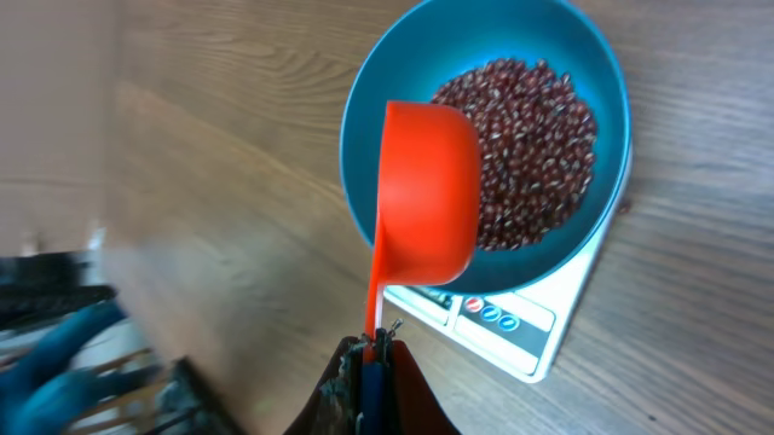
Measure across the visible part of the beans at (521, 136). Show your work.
Real size ≈ 11.2 cm
Opposite edges: (497, 60), (550, 228)
Size in pixels = √((550 - 497)² + (228 - 60)²) = 176 px
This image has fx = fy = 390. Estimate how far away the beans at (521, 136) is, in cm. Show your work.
Distance from the camera = focal length · real size / size in pixels = 390 · 11.2 / 176 = 24.8 cm
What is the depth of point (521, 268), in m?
0.222
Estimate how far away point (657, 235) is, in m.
0.243
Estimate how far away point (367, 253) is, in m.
0.384
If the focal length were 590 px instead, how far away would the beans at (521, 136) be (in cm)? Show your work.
Distance from the camera = focal length · real size / size in pixels = 590 · 11.2 / 176 = 37.5 cm
